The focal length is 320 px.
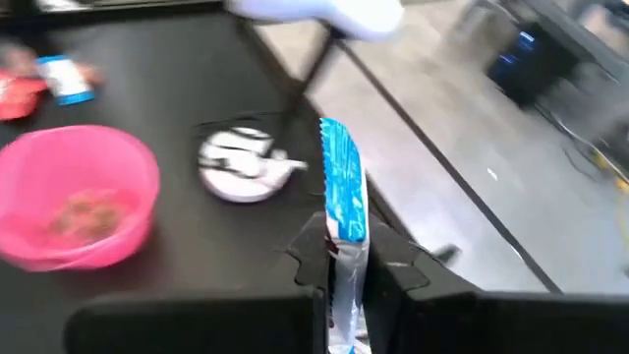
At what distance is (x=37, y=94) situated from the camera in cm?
47.5

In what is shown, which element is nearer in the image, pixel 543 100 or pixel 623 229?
pixel 623 229

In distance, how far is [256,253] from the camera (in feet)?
1.491

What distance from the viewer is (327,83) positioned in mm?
1937

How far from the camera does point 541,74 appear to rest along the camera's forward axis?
2.252m

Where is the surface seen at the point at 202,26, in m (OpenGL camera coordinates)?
(-0.230, 0.308, -0.661)

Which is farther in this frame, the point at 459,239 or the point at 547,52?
the point at 547,52

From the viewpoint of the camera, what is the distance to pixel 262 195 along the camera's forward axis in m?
0.475

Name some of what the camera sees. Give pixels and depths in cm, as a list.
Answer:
- slim white-and-blue candy bar [343, 187]: 7.9 cm

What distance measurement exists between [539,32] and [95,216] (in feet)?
8.994

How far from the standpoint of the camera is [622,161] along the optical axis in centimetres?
235.6

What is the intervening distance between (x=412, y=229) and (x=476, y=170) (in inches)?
27.01

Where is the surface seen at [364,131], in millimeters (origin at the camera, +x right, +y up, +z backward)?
(288, 245, -1816)

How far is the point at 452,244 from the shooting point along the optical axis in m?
1.601

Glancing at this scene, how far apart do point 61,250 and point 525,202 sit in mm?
2215

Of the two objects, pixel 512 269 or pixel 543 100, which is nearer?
pixel 512 269

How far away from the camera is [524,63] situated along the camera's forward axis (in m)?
2.302

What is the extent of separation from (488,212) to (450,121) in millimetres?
657
